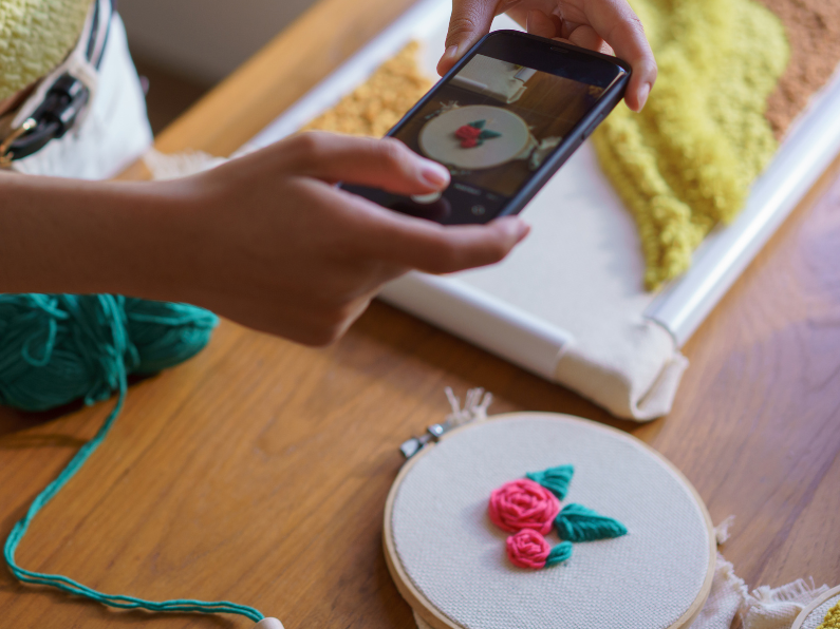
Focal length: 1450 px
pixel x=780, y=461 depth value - 81.3 centimeters.
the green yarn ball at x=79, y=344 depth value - 84.6 centimeters.
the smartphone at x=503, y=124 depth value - 71.2 centimeters.
